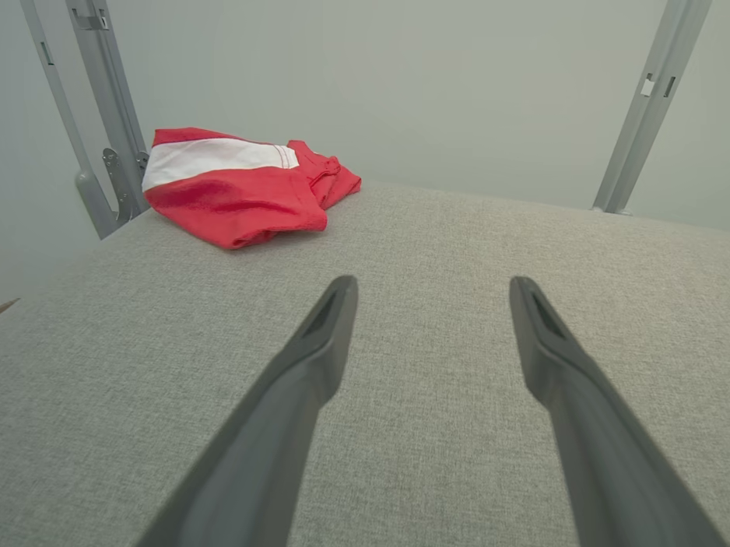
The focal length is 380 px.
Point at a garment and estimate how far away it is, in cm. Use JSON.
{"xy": [240, 189], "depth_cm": 34.2}
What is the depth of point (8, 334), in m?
0.239
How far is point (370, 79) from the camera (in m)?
0.684
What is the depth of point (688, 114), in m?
0.679
